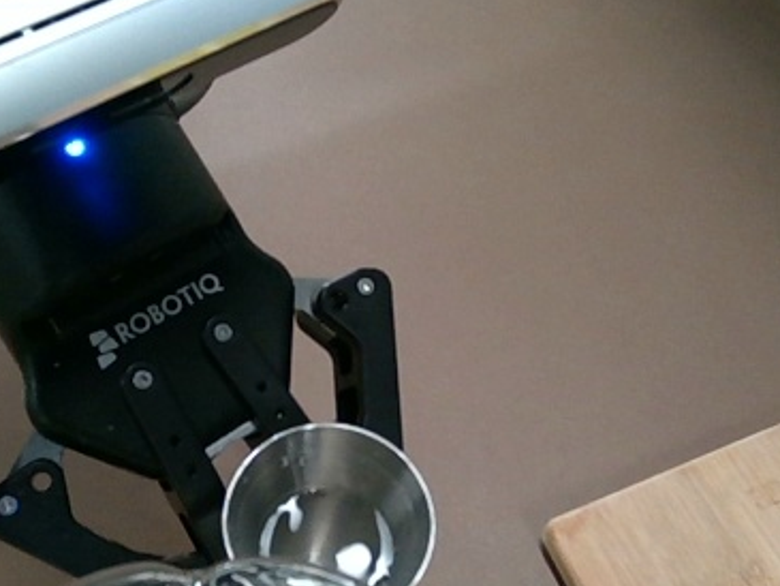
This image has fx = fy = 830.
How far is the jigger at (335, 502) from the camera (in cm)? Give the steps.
Physical size ≈ 4.8 cm
Edge pixels: (233, 475), (435, 530)
Size in the image = √((435 − 233)² + (530 − 475)²) = 209 px
Distance = focal length × physical size / size in the image = 830 × 4.8 / 209 = 19.1 cm
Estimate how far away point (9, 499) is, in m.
0.208
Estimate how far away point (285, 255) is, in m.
0.472
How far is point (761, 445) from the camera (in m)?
0.359
